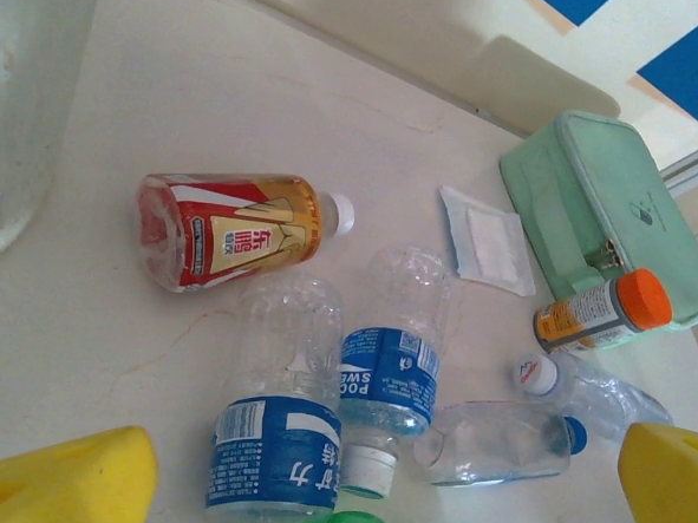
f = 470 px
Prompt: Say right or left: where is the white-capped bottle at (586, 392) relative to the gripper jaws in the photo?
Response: right

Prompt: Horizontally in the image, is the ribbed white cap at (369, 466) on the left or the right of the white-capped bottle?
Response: left

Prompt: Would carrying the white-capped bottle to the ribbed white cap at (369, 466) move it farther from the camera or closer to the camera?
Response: closer

